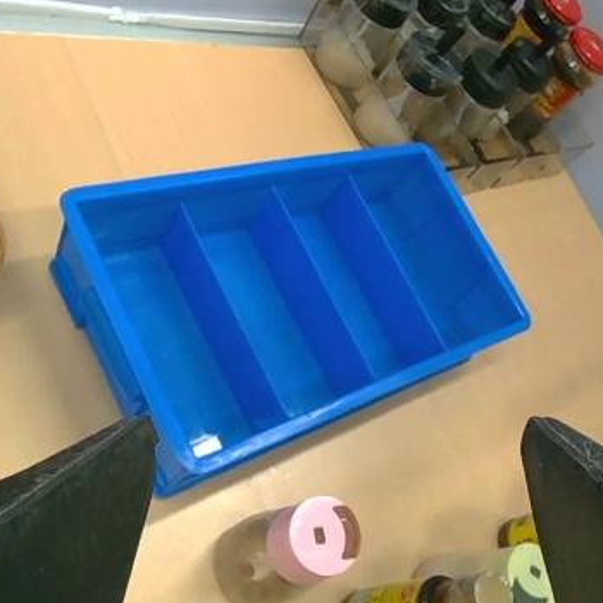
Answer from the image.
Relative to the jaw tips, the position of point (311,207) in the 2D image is higher.
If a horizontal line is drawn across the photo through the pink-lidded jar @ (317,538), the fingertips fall above it.
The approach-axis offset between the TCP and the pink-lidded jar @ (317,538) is 3.1 inches.
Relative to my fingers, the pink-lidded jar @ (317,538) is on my left.
